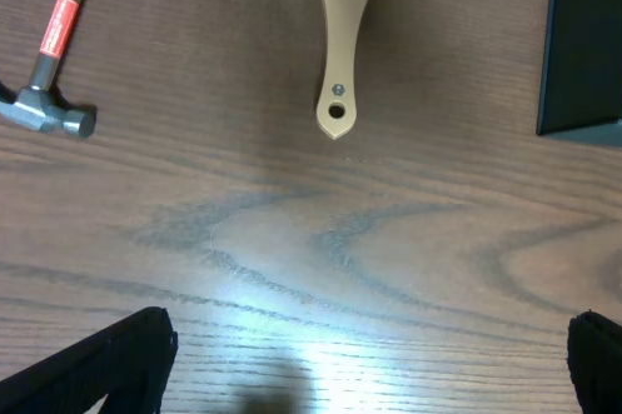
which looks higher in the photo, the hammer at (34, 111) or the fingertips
In the photo, the hammer at (34, 111) appears higher than the fingertips.

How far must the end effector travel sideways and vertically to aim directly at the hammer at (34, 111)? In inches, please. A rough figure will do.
The gripper is lined up with the hammer at (34, 111) once it moves 7 inches left and 0 inches up.

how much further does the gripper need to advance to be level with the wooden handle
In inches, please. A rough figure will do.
The gripper's remaining advance to be level with the wooden handle is 8 inches.

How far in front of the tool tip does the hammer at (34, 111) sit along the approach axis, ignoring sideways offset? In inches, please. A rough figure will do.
Only counting the approach direction, the hammer at (34, 111) is forward of the fingertip plane by 6 inches.

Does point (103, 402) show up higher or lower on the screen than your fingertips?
In the image, point (103, 402) appears lower than the fingertips.

